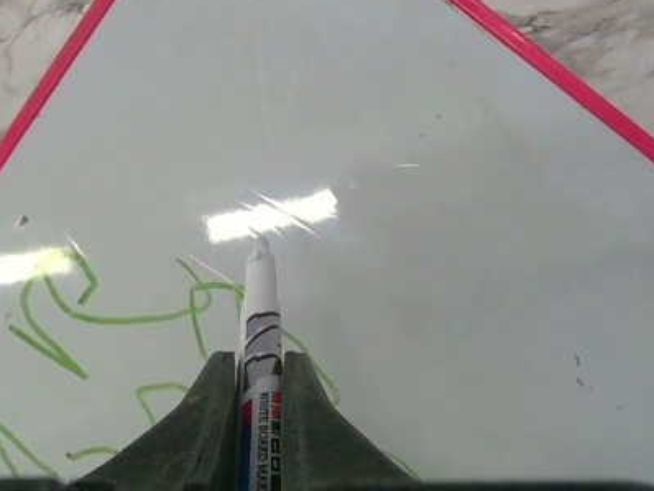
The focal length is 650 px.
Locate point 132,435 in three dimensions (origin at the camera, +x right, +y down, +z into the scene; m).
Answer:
(-0.076, 0.074, 0.242)

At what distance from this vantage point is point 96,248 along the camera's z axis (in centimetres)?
23.9

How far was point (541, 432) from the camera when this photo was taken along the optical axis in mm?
231

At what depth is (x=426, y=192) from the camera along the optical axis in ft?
0.755

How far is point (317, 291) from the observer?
0.234 metres

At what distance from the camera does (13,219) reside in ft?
0.790

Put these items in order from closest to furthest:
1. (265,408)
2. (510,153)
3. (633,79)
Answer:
(265,408), (510,153), (633,79)

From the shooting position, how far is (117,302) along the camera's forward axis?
24.0cm

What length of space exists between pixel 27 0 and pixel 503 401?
55.7 cm

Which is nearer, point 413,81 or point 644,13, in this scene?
point 413,81

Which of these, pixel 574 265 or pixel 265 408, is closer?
pixel 265 408

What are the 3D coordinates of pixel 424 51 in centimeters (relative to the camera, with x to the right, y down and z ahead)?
(3.3, -6.6, 22.8)

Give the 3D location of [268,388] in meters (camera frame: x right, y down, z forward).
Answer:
(-0.011, 0.027, 0.121)

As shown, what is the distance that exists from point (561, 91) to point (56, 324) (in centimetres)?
20.2

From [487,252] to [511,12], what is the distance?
179 millimetres

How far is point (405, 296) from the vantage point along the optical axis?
232mm

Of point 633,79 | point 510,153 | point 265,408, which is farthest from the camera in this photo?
point 633,79

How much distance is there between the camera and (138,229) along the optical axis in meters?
0.238

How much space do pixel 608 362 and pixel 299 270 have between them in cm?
11.3

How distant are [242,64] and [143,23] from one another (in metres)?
0.039

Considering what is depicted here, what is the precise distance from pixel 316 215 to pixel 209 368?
0.110 m

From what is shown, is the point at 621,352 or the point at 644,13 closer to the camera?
the point at 621,352

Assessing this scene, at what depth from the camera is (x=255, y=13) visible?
231mm
